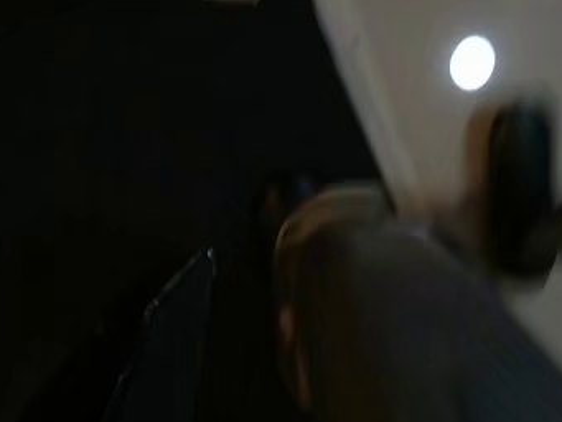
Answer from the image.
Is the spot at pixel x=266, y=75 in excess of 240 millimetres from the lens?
yes
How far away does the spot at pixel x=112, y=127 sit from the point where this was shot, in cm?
58.0 centimetres
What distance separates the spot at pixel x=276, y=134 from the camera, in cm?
59.7 centimetres
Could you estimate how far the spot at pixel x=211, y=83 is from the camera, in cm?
58.3 centimetres
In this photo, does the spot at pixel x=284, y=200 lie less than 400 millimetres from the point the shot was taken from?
no
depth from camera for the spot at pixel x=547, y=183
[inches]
24.2 inches
